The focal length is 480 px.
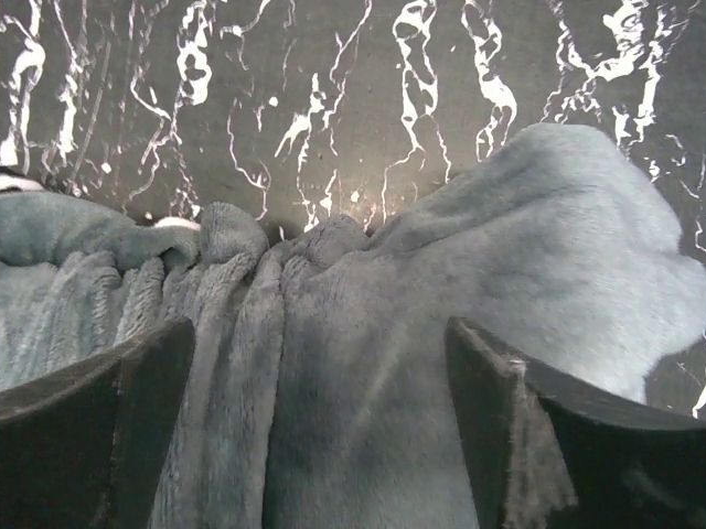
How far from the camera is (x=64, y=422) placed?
7.8cm

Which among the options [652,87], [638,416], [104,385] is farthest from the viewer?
[652,87]

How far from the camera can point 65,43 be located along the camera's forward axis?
35.2cm

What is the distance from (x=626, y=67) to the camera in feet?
1.079

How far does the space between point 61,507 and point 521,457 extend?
0.081 meters

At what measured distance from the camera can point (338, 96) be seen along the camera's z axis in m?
0.342

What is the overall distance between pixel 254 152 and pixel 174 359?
0.243 metres

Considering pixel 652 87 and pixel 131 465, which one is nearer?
pixel 131 465

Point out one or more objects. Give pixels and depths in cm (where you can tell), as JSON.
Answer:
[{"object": "bunched grey-green pillowcase", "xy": [546, 243]}, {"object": "marbled black table", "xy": [204, 66], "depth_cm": 34.7}]

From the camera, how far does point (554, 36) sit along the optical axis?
33.1cm

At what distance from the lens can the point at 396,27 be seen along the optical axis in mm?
337

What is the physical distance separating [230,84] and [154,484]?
29.8 centimetres

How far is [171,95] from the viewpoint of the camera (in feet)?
1.146

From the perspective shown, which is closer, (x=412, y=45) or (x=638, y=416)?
(x=638, y=416)

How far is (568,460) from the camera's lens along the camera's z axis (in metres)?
0.072

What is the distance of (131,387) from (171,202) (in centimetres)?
27.4

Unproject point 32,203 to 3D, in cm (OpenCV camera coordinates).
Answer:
(-18.4, -3.5, 26.8)

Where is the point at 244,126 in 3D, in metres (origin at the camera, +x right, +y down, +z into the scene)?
(-0.079, -0.101, 0.347)
